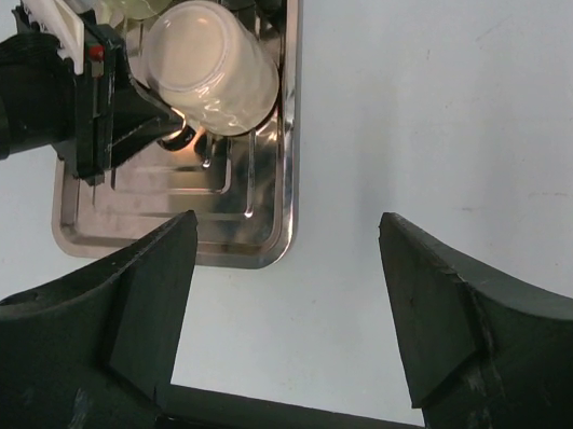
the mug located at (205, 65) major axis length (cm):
11.2
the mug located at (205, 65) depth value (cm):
29.9
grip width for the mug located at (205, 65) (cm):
7.8
